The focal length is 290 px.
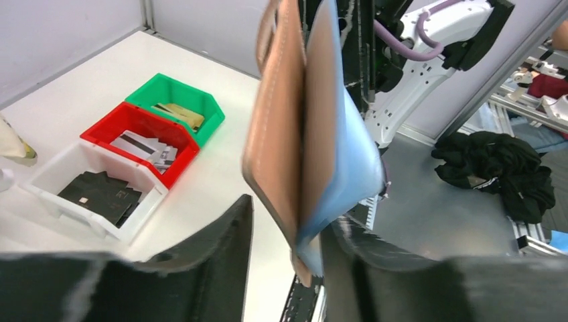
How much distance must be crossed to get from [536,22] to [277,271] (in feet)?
2.516

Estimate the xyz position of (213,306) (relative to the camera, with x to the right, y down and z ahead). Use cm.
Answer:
(-1.9, 3.7, 7.3)

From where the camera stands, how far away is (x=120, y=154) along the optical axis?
518 mm

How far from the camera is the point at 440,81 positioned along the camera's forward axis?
51.5 cm

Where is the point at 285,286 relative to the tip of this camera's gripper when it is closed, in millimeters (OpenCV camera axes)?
(-4, 207, 373)

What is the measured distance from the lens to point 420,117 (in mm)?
873

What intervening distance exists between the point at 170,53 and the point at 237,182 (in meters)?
0.497

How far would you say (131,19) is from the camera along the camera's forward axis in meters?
0.888

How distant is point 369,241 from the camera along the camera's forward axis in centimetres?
8.6

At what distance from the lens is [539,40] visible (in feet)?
2.110

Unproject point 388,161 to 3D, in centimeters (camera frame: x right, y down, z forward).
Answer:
(27.3, -0.1, 79.5)

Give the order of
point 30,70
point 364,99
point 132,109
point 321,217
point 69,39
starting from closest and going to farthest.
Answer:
point 321,217 → point 364,99 → point 132,109 → point 30,70 → point 69,39

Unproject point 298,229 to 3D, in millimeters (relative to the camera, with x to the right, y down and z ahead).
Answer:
(4, 28, 118)

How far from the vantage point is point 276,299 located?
0.506 meters

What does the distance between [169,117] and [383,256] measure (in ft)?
1.998

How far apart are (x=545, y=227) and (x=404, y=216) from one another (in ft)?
1.705

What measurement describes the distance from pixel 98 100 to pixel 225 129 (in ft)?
1.002

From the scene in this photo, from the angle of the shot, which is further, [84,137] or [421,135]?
[421,135]

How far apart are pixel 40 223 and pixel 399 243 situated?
68.7cm

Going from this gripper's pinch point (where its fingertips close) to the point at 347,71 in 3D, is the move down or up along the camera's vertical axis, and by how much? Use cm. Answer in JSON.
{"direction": "up", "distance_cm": 8.3}

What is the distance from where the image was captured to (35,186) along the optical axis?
1.469 feet

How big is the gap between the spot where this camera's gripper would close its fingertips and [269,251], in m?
0.436

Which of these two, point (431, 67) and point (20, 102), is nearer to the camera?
point (431, 67)

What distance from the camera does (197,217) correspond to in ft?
1.844

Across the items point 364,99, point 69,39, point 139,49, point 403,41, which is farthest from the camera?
point 139,49

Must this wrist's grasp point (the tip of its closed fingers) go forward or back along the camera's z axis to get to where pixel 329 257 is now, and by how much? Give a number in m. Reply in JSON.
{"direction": "back", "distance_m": 0.043}

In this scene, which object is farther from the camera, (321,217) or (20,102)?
(20,102)
